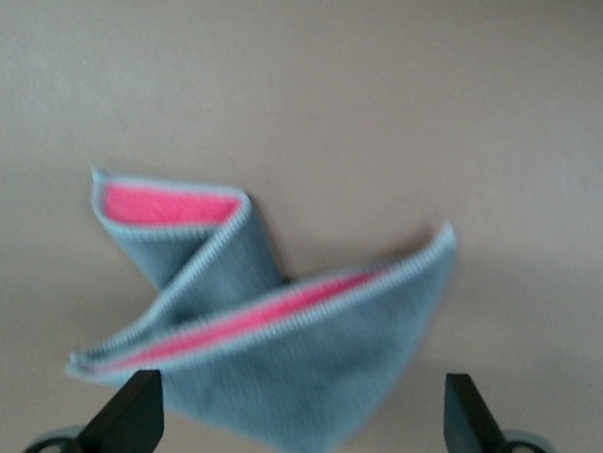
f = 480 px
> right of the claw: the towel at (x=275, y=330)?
No
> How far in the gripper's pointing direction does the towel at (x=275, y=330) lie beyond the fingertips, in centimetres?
7.8
